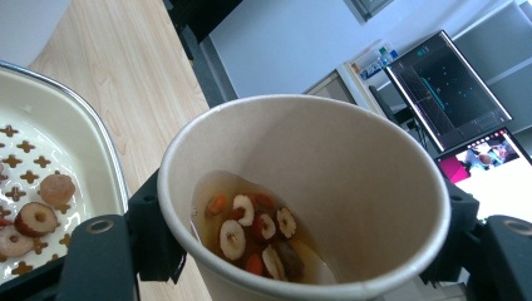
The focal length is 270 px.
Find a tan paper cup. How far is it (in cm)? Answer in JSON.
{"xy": [351, 173], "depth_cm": 10.5}
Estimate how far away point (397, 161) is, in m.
0.086
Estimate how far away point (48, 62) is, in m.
0.298
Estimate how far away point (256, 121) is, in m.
0.106
